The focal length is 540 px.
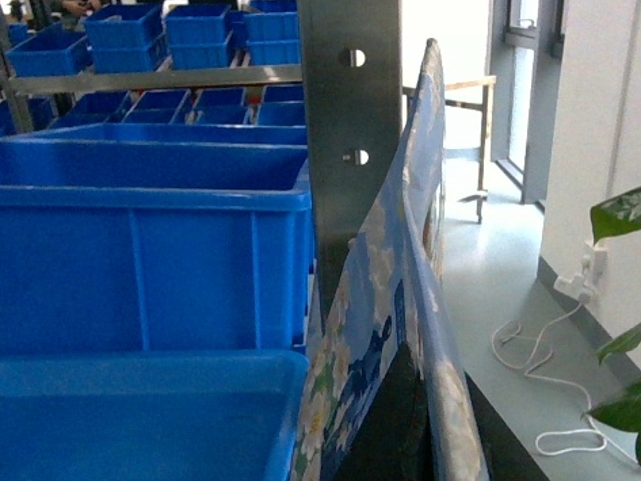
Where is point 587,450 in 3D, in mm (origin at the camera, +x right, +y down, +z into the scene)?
(699, 553, 1354)

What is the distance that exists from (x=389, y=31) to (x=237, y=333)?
311mm

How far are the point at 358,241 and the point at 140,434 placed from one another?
0.340m

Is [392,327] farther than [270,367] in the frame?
No

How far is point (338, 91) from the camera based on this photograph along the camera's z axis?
26.4 centimetres

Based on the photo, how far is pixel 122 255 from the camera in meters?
0.465

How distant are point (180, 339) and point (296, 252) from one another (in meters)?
0.127

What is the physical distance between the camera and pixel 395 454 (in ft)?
0.224

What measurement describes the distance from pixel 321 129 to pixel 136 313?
28.7cm

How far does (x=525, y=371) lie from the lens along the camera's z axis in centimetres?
165.9

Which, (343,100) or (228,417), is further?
(228,417)

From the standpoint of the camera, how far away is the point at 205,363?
473 millimetres

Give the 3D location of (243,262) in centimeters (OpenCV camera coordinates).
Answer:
(-6.3, 1.8, 46.2)

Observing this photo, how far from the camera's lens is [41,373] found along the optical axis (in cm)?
48.5

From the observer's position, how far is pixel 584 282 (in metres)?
1.718

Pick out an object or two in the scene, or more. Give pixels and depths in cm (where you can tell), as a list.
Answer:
- flower gift bag (366, 305): 14.1 cm
- white cable (546, 359)

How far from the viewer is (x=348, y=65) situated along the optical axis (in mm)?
259

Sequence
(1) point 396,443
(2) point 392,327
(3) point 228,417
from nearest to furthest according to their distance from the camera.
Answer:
(1) point 396,443
(2) point 392,327
(3) point 228,417
